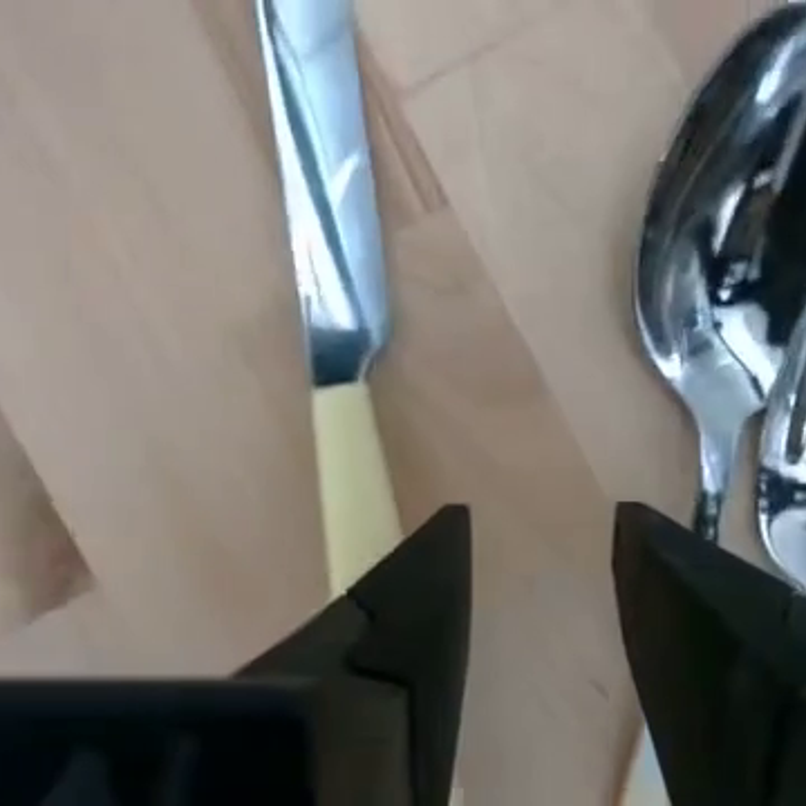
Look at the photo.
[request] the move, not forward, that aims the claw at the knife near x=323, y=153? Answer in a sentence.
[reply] To point right at the knife near x=323, y=153, I need to shift 1.4 inches left and 2.1 inches up.
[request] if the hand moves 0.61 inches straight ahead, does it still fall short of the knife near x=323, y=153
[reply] yes
